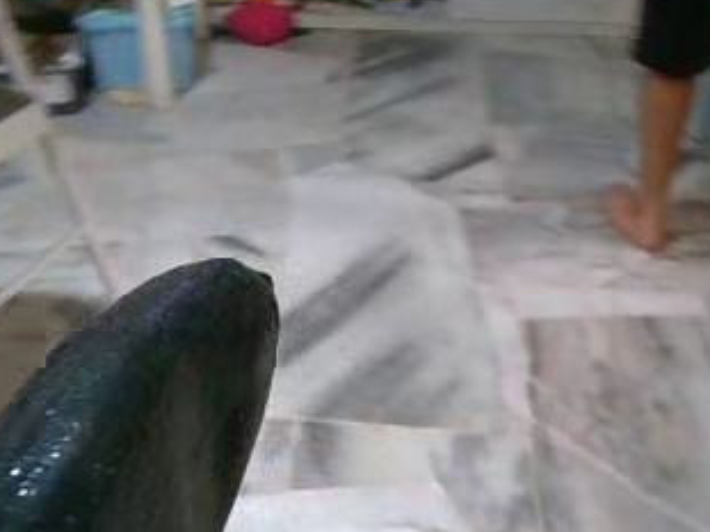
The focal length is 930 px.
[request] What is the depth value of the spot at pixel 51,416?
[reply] 6.9cm.
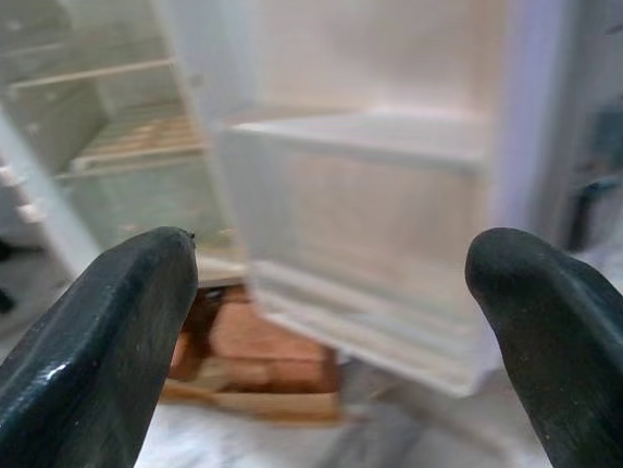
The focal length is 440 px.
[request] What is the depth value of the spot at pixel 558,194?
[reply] 39.4cm.
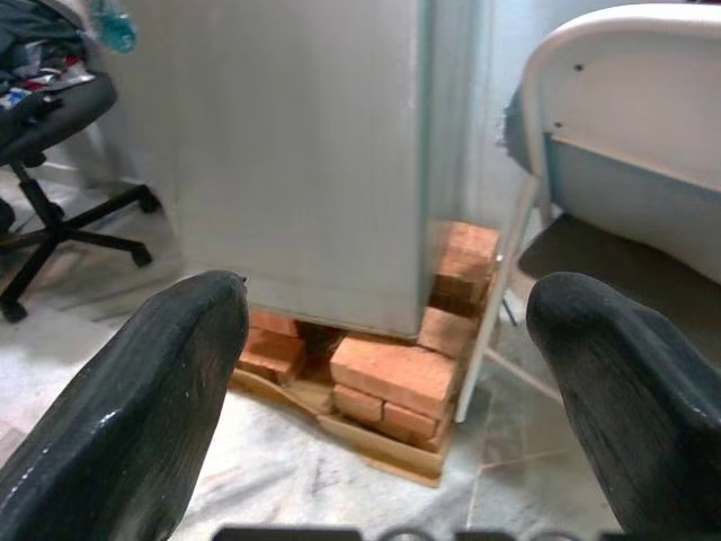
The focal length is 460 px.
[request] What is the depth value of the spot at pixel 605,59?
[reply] 39.2cm.
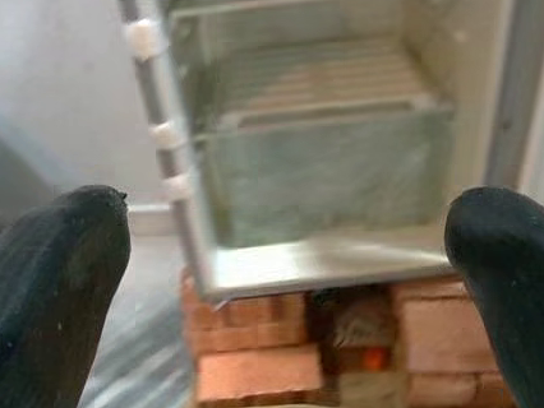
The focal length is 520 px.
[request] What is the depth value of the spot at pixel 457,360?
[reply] 71.3cm.
